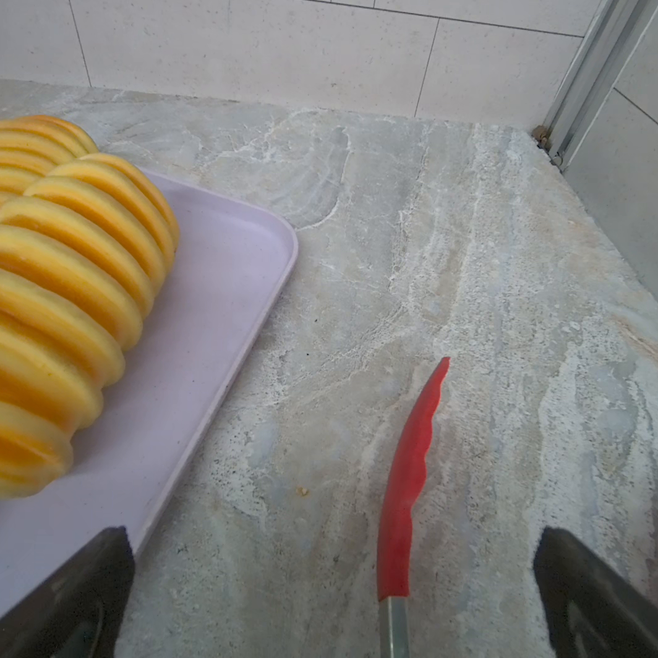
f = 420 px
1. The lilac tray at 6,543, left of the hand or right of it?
left
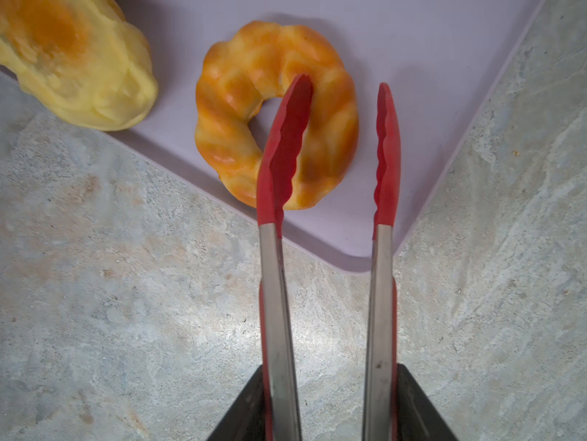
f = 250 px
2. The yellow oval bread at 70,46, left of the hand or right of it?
left
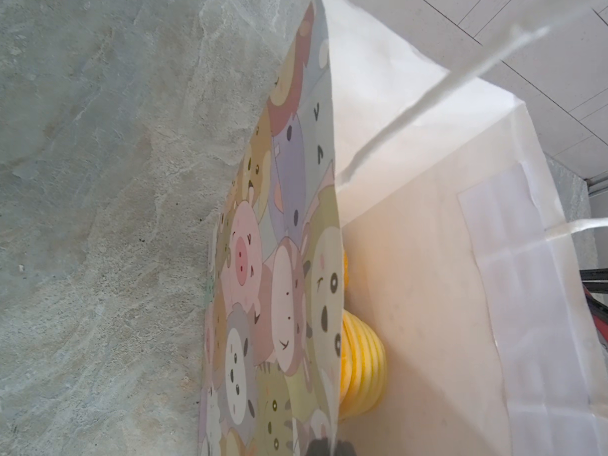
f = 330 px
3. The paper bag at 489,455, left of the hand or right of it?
right
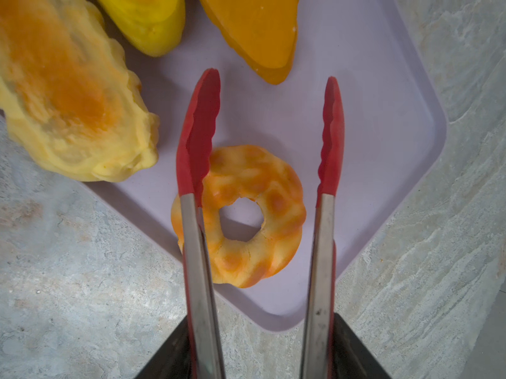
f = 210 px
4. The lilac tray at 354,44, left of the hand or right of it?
right
